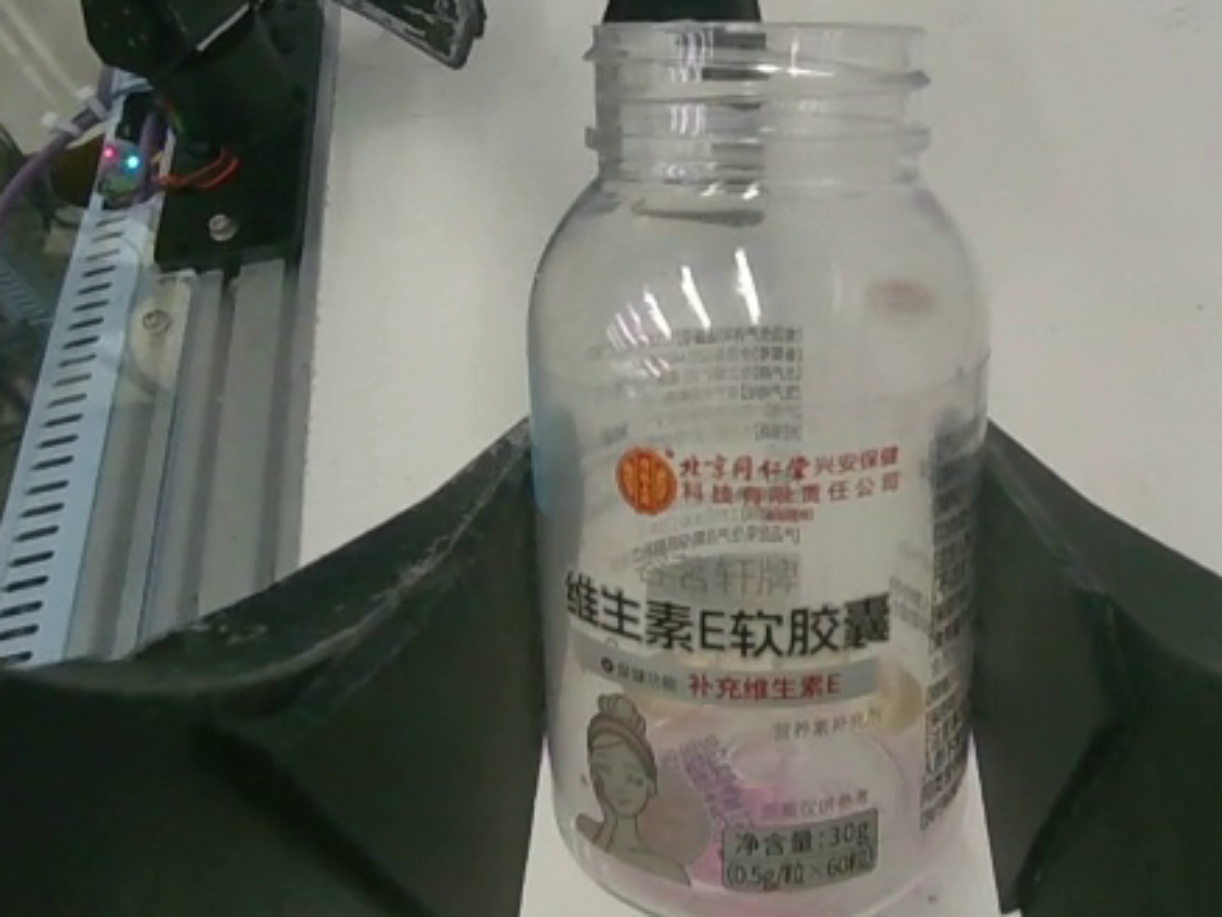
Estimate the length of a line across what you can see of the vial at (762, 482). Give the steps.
True size ~ 4.6 cm
Edges: (535, 482), (977, 482)
Size in pixels = 977 - 535 = 442 px
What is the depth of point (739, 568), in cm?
10.2
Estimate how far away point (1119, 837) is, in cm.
7.5
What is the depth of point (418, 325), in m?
0.500
